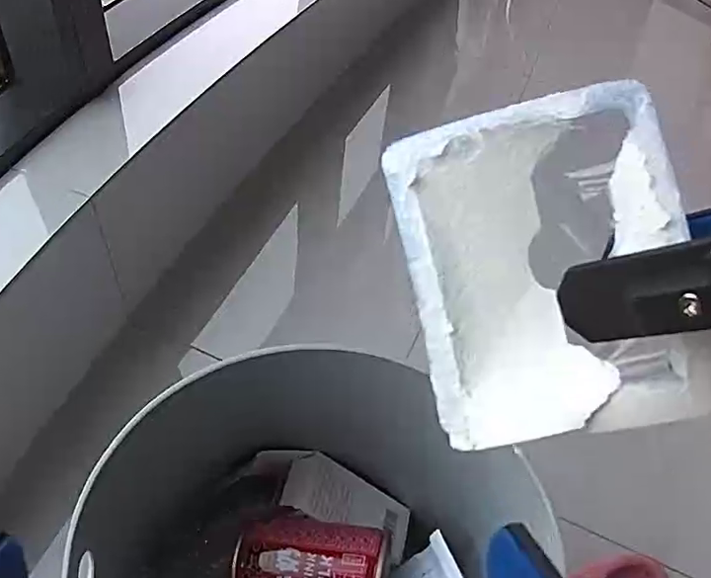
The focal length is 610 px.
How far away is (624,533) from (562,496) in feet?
0.285

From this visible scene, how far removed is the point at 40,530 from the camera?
51.9 cm

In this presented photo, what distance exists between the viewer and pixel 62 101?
631mm

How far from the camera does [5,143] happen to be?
0.584 meters

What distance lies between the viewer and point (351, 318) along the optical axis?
2.380 ft

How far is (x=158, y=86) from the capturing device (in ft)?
2.304

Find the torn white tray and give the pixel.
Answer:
(500, 285)

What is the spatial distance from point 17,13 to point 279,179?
0.443 m

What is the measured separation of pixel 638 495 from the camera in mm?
617

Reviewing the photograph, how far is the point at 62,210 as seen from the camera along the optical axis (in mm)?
556

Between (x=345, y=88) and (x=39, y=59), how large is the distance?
0.580m

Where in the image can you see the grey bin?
[490,502]

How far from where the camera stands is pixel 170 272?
0.747 meters

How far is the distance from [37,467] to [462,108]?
0.881 metres

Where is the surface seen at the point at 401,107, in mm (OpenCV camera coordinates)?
(86, -316, 1032)

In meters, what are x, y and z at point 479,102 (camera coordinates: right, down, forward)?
(0.232, -0.342, 1.068)
